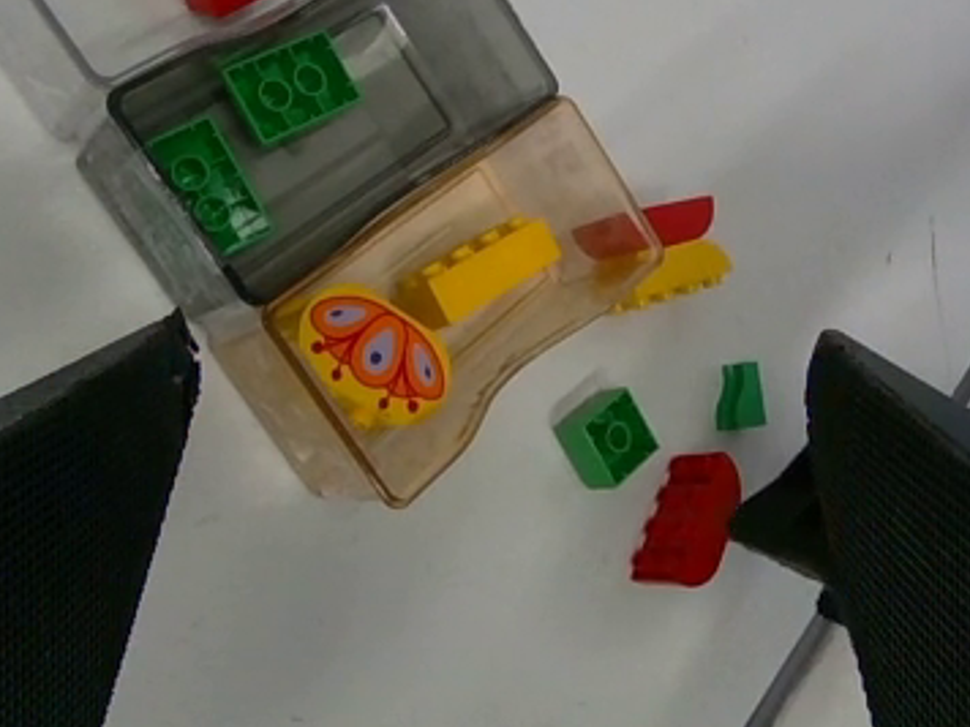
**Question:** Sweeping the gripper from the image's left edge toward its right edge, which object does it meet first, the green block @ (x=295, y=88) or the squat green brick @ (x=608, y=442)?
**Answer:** the green block

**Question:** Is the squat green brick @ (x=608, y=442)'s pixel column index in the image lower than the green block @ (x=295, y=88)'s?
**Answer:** no

